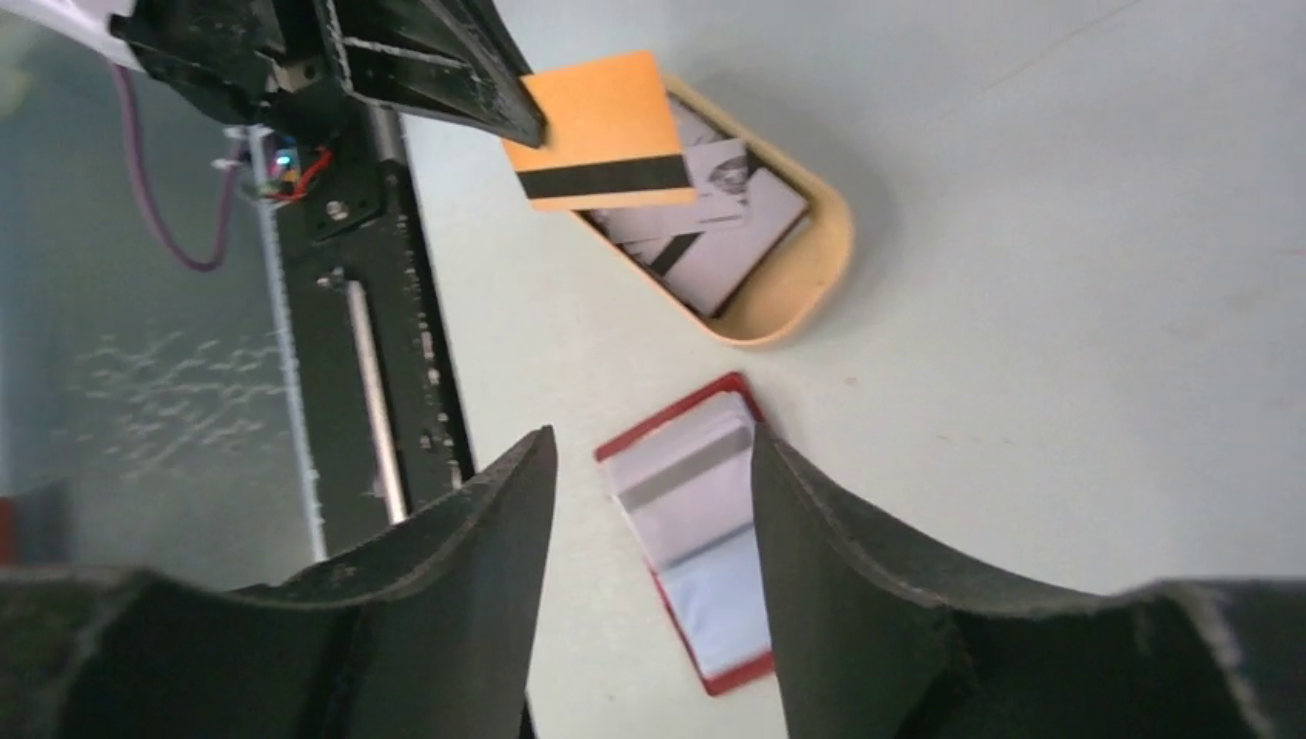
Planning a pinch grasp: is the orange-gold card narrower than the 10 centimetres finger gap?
Yep.
